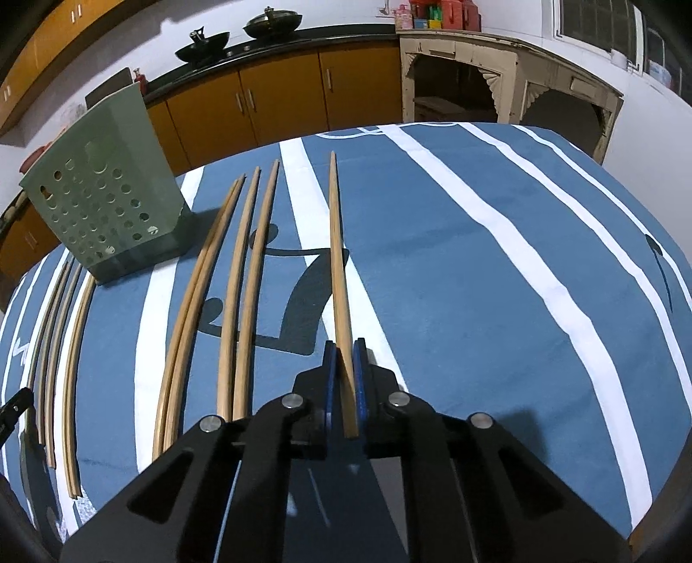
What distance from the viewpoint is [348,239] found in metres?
0.185

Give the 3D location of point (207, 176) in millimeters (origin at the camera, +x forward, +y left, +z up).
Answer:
(277, 169, 127)

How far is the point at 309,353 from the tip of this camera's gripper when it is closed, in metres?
0.021

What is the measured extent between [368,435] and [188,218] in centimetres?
23.2

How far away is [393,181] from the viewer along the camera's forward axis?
0.755 ft

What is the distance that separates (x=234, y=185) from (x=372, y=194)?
5.63 inches

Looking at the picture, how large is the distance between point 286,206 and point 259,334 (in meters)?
0.119

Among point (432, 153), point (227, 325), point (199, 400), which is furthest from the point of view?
point (432, 153)

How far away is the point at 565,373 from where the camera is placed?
0.107m

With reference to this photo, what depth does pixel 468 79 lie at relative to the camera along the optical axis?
1.067 meters

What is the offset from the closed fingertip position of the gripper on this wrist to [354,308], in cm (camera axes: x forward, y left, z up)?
(2.0, -0.4, 2.1)

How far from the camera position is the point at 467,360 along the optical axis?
0.123 meters

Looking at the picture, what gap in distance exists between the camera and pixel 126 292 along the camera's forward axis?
175 mm

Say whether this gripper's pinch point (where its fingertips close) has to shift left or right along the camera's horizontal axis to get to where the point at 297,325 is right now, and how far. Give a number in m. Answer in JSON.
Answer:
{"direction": "left", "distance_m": 0.028}

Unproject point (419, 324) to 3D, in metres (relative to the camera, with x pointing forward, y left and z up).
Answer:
(0.140, -0.040, -0.024)

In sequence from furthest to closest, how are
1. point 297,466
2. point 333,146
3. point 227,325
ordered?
point 333,146
point 227,325
point 297,466

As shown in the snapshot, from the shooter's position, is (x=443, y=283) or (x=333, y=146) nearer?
(x=443, y=283)

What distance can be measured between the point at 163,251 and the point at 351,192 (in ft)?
0.565

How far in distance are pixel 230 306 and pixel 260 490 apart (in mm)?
125

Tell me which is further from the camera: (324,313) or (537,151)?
(537,151)

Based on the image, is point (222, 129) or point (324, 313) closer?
point (324, 313)

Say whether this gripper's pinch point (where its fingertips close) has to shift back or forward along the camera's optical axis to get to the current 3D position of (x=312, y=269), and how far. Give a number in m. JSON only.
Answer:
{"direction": "forward", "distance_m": 0.041}

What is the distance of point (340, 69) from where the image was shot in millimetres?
1001

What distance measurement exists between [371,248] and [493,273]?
84mm

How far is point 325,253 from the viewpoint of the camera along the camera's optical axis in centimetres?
17.9

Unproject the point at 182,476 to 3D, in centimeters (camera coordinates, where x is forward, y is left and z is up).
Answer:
(4.5, 4.2, -5.1)

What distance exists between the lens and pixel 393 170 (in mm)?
243
